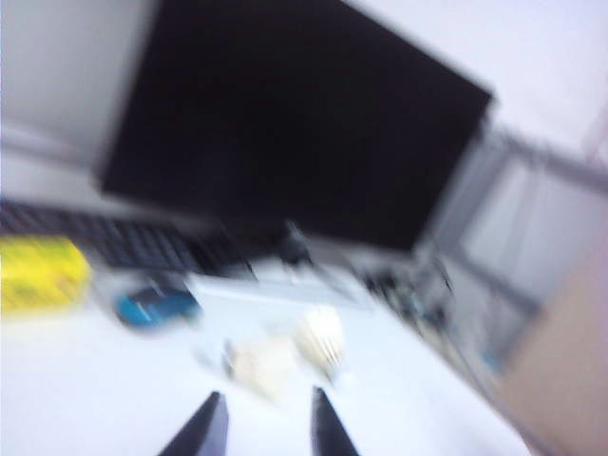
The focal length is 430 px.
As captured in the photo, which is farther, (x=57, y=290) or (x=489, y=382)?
(x=489, y=382)

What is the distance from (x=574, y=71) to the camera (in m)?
0.855

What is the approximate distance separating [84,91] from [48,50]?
5.7 centimetres

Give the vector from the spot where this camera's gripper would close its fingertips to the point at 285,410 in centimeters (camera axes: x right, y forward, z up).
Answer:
(-1.6, 31.9, -13.6)

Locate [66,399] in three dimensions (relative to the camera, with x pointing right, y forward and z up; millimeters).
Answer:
(-184, 326, -128)

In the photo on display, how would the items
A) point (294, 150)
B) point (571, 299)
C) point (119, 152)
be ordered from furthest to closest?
1. point (571, 299)
2. point (294, 150)
3. point (119, 152)

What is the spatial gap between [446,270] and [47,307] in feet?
2.657

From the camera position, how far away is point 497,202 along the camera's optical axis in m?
0.923

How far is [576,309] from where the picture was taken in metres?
0.650

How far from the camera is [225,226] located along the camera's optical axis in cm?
68.1

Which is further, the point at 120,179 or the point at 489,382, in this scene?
the point at 489,382

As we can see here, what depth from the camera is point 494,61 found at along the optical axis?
76.1cm

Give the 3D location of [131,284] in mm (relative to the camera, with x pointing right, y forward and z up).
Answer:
(-209, 501, -64)

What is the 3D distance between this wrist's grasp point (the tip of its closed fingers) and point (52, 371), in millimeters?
325

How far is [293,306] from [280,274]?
0.306 ft

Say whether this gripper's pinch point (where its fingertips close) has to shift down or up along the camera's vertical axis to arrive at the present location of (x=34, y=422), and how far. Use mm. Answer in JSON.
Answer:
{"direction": "down", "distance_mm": 96}

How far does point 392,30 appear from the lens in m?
0.564

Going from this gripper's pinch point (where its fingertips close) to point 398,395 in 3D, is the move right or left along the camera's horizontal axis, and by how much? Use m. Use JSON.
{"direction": "right", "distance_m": 0.113}

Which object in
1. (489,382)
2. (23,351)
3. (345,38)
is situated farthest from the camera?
(489,382)

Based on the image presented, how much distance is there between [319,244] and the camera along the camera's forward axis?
826mm

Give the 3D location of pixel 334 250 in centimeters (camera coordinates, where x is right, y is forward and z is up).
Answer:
(4.5, 85.3, -4.2)

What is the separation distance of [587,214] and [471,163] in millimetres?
248

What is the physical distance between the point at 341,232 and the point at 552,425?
42.8 centimetres

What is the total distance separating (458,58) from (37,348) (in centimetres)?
70.9

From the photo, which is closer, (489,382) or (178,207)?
(178,207)

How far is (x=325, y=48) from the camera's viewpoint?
0.535 metres

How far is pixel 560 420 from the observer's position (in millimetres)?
641
